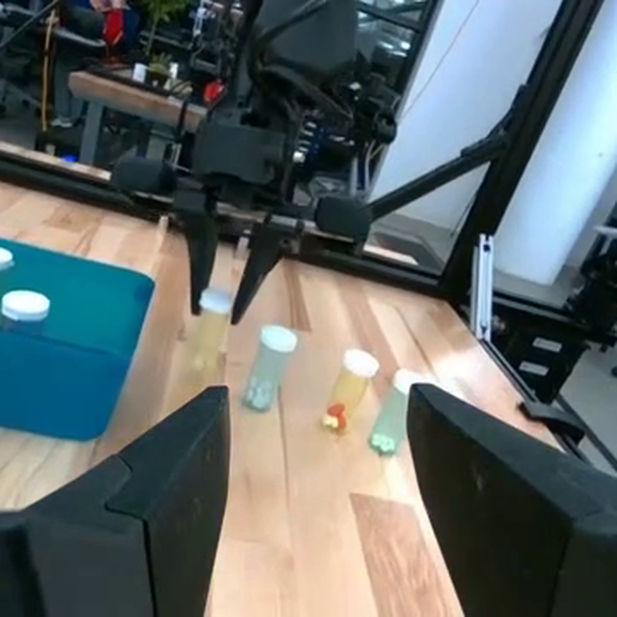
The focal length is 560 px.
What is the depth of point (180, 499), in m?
0.071
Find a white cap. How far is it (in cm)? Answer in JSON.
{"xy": [24, 305], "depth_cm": 33.5}
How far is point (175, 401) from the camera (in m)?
0.405
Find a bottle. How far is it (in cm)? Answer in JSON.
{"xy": [276, 336], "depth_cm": 40.8}
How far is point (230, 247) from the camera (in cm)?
74.3
